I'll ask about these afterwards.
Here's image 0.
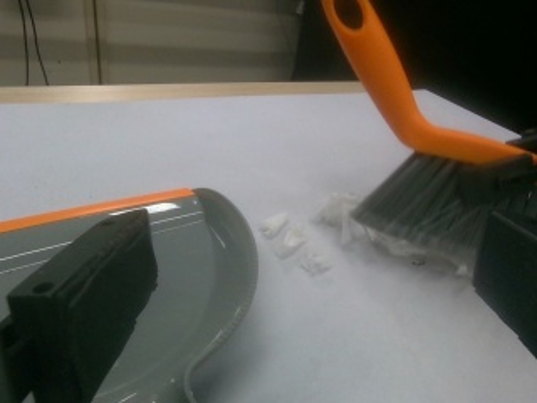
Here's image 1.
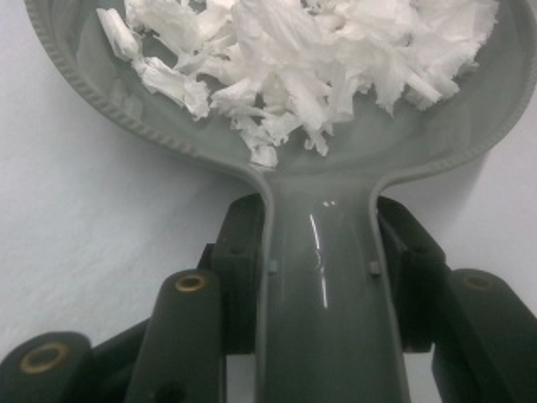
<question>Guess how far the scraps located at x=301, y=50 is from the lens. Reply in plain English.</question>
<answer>It's 12.5 cm away.</answer>
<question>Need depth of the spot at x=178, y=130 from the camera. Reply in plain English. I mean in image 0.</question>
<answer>The camera is 35.8 cm from the spot at x=178, y=130.</answer>
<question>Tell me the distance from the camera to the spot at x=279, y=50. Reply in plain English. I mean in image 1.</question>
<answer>Close to 12.5 cm.</answer>
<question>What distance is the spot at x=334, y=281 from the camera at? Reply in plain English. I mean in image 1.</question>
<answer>The depth is 8.0 cm.</answer>
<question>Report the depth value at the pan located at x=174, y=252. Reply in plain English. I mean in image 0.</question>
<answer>Close to 22.4 cm.</answer>
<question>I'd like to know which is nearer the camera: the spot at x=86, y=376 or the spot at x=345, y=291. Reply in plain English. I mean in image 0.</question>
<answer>The spot at x=86, y=376 sits closer.</answer>
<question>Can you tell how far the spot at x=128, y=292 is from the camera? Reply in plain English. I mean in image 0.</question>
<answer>The depth is 7.8 cm.</answer>
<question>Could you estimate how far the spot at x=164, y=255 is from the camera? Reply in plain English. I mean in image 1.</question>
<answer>11.7 cm, roughly.</answer>
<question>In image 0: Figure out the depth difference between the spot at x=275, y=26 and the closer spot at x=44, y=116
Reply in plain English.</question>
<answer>127.7 cm more distance.</answer>
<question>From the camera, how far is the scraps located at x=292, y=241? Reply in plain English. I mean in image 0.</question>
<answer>I'd say 25.5 cm.</answer>
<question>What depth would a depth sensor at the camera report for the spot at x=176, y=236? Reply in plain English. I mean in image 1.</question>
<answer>I'd estimate 12.0 cm.</answer>
